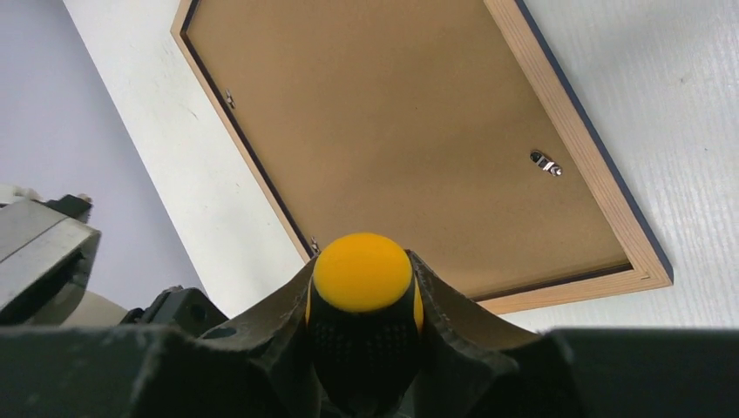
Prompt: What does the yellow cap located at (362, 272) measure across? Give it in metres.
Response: 0.026 m

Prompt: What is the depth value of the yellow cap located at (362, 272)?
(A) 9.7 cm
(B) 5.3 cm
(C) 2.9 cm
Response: A

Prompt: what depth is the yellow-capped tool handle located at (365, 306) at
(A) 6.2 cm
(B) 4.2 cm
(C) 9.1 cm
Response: C

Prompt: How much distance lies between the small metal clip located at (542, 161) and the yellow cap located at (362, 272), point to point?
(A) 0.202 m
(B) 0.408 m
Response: A

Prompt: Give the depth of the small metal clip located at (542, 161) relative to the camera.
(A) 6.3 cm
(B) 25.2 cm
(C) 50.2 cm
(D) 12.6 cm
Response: B

